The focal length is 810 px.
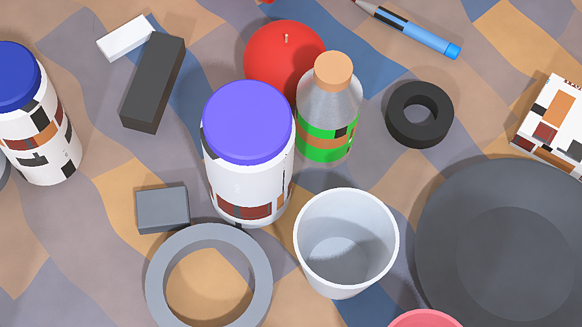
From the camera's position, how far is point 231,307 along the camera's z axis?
68.4cm

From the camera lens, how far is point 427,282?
67.5cm

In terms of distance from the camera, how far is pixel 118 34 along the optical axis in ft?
2.542

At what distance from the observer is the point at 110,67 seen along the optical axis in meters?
0.773

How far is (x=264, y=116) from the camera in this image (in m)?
0.589

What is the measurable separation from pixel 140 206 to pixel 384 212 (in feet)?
0.693

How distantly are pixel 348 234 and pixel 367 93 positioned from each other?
147mm

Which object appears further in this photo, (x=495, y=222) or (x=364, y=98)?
(x=364, y=98)

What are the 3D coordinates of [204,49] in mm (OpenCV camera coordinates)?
(-84, -110, 784)

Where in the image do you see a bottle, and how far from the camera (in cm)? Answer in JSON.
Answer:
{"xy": [327, 111], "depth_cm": 64.4}

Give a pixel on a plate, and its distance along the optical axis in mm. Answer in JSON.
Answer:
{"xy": [503, 246], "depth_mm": 708}

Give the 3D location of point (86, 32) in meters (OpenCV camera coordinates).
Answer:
(-0.198, -0.127, 0.788)

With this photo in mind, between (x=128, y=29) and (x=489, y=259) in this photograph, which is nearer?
(x=489, y=259)

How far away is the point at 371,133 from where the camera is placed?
753 mm

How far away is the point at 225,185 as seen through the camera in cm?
62.7

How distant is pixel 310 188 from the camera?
72.9 centimetres

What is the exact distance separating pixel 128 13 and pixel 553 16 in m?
0.421

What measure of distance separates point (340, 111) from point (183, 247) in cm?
17.3

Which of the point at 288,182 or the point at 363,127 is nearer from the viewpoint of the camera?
the point at 288,182
